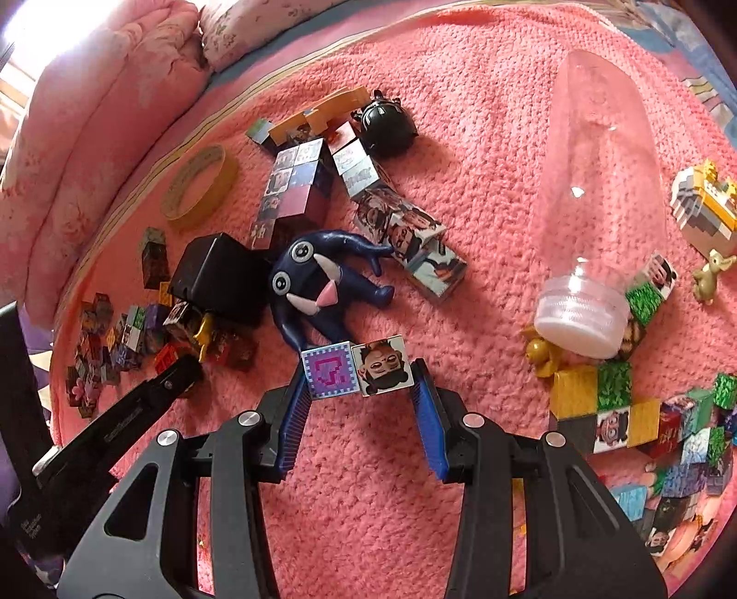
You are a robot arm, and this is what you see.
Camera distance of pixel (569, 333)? About 81 millimeters.
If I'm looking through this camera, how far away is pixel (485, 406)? 118 millimeters or so.
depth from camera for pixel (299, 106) That's 219 millimeters.
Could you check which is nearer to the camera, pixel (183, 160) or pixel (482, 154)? The closer one is pixel (482, 154).
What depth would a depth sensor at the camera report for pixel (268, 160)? It's 204 millimeters away.
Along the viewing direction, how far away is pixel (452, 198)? That's 142 millimeters.
